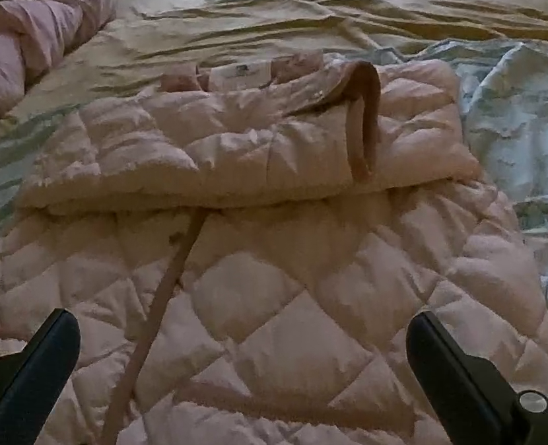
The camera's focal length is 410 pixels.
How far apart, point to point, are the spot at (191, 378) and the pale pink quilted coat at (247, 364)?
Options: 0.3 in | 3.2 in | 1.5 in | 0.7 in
1.5 in
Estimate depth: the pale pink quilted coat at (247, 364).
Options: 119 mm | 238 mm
238 mm
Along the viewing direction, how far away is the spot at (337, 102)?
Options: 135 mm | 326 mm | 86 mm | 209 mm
326 mm
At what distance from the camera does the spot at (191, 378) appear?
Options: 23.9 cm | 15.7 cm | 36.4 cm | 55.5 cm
23.9 cm
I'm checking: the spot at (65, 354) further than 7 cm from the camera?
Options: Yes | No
Yes
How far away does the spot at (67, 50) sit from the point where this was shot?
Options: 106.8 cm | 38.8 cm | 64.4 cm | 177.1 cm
106.8 cm
